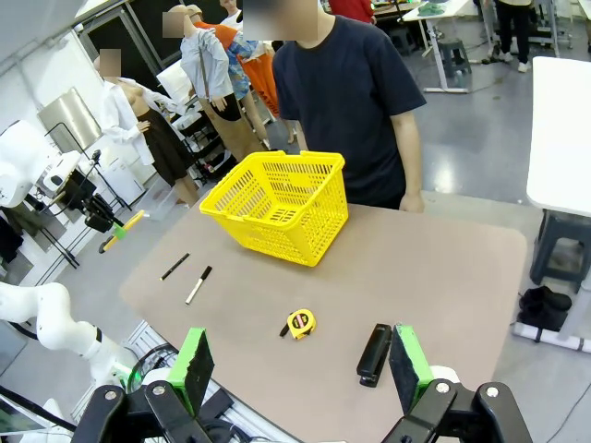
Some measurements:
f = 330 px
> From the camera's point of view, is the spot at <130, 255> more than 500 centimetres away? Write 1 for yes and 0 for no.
0
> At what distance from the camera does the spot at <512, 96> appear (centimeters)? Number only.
262
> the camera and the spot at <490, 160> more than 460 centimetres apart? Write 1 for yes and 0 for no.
0
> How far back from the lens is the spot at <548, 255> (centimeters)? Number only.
126
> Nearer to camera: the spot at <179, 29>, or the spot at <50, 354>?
spot at <179, 29>
